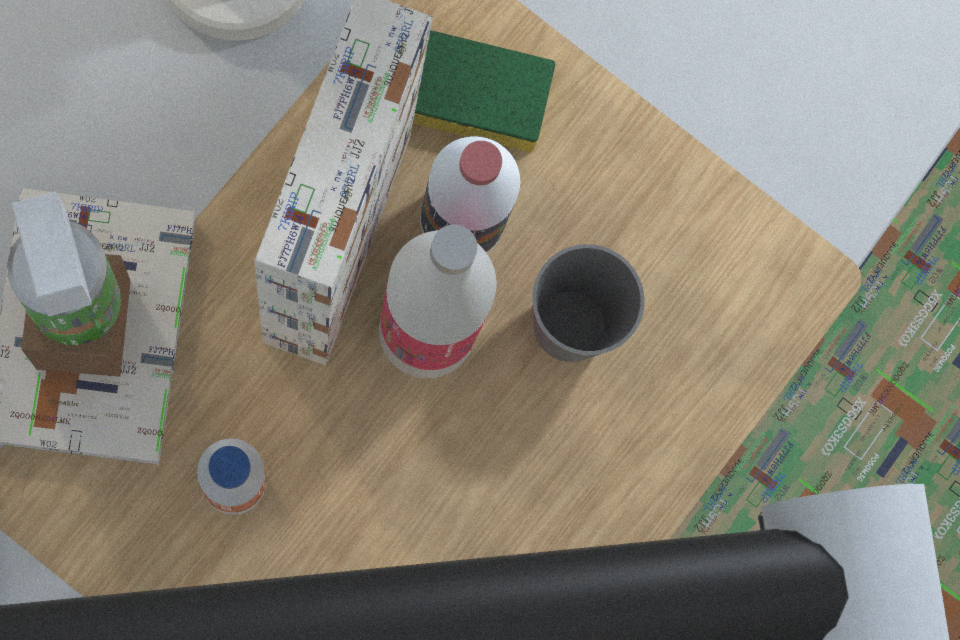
does the bottle at x=232, y=476 sit further than 1 m away from the lens
Yes or no?
=> Yes.
From where the camera stands, is the sponge at x=483, y=91 or the box at x=340, y=178 closer?
=> The box.
From the camera, how far is the surface at x=392, y=419, in m?
=> 1.64 m.
How far is the surface at x=669, y=278 from me, looking through this camera, in m?
=> 1.68 m.
Which is further into the scene, the surface at x=5, y=297 or the surface at x=57, y=291?
=> The surface at x=5, y=297.
Not the pixel distance, the real one: how far is the sponge at x=483, y=91 from the surface at x=96, y=455, in m?
=> 0.41 m.
Not the pixel distance, the real one: how far is the box at x=340, y=178 from the bottle at x=232, y=476, in m?
=> 0.27 m.
